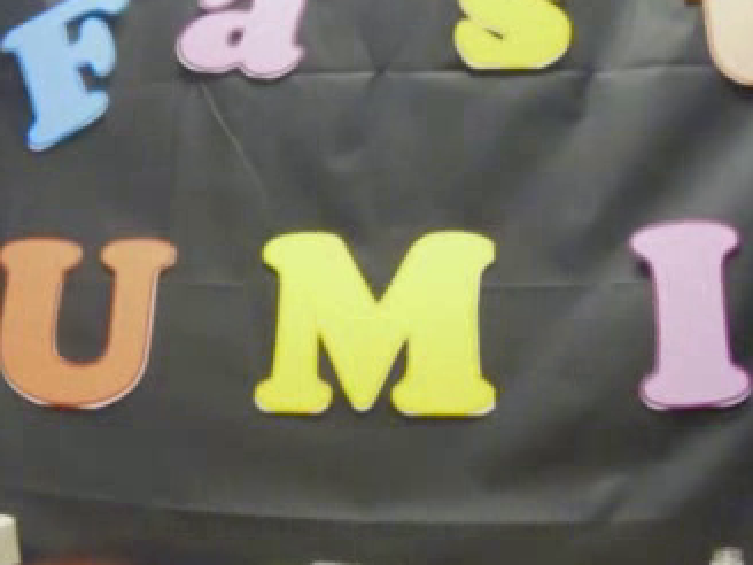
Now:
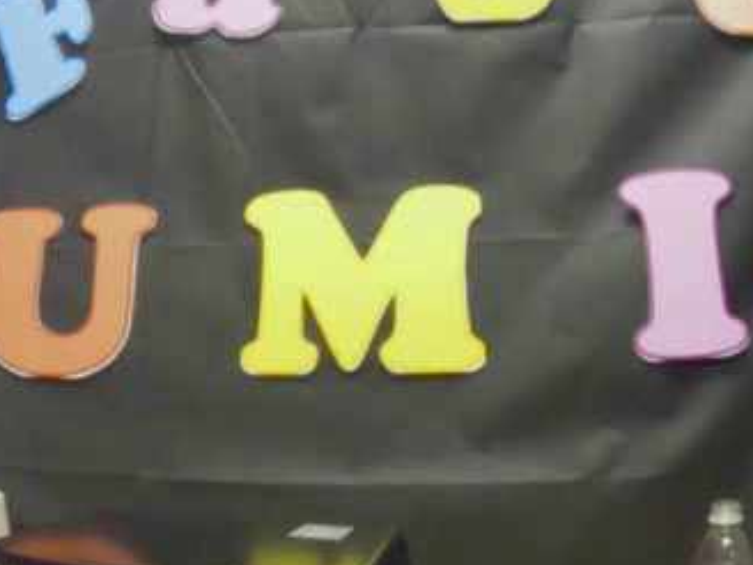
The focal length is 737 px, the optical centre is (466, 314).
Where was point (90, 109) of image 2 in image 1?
[112, 142]
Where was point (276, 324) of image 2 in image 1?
[291, 363]
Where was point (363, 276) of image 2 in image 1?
[378, 319]
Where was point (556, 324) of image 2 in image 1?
[565, 371]
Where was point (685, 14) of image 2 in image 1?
[699, 64]
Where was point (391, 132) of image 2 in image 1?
[408, 176]
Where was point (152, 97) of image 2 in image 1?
[174, 133]
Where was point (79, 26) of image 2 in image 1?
[102, 58]
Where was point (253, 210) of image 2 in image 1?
[271, 250]
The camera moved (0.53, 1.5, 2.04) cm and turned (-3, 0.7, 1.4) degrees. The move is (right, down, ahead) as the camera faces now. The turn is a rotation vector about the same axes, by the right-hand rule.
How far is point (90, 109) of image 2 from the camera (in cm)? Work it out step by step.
Same point in image 1: (112, 142)
Lens distortion: too large to triangulate
Depth: about 109.2 cm
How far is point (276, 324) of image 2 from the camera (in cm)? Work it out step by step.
Same point in image 1: (291, 363)
Lens distortion: too large to triangulate
Depth: about 103.9 cm
